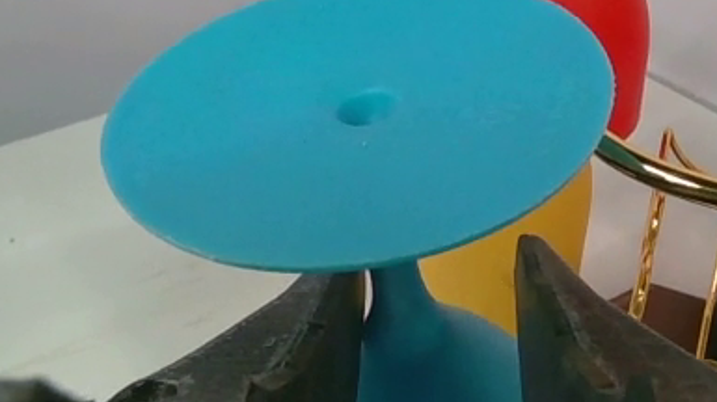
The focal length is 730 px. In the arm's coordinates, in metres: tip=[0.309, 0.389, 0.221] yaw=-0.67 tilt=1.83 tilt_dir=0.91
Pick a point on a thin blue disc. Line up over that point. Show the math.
Thin blue disc: at (358, 123)
Spot straight below the gripper: (440, 247)
Offset right in the image ≈ -0.014 m
Offset up in the image ≈ -0.015 m, ignoring height (the point only appears above the landing spot because of the viewpoint)
Image right, in the arm's axes = (cos(yaw), sin(yaw)) = (cos(-0.67), sin(-0.67)) = (0.784, -0.621)
Image up, in the arm's axes = (-sin(yaw), cos(yaw)) = (0.621, 0.784)
Move = offset right · image right + offset up · image up = -0.014 · (0.784, -0.621) + (-0.015) · (0.621, 0.784) = (-0.020, -0.003) m
Target = tip + move = (0.309, 0.389) + (-0.020, -0.003) = (0.289, 0.386) m
Distance to move = √((-0.020)² + (-0.003)²) = 0.02022 m
Lined up to begin with (within 0.02 m)? 0.02022 ≥ 0.02, so no
